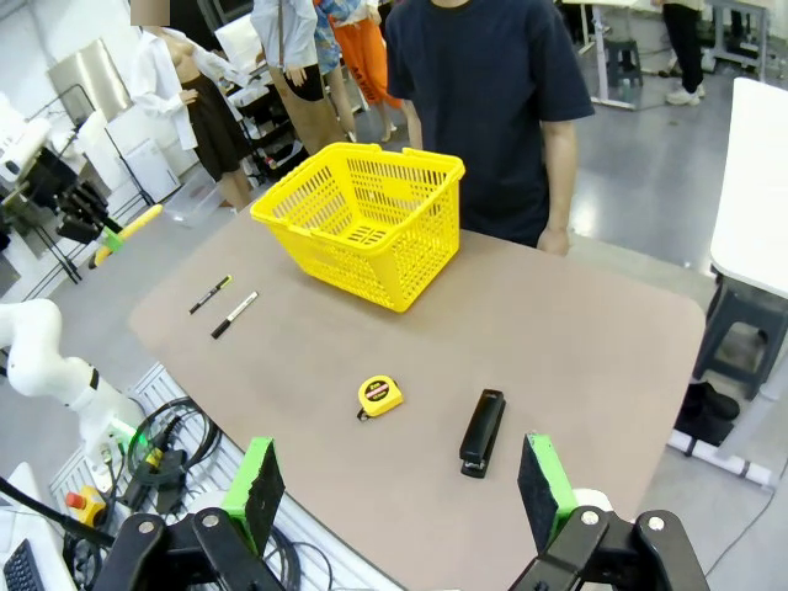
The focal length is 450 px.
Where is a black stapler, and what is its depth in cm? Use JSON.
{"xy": [477, 446], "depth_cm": 54.4}
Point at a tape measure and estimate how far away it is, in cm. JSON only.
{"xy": [378, 393], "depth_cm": 67.0}
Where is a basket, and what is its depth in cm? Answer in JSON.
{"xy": [365, 216], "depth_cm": 99.1}
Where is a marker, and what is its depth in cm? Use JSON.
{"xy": [223, 326], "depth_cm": 89.9}
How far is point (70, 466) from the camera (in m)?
0.946
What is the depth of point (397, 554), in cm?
51.4
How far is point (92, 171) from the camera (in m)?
3.286
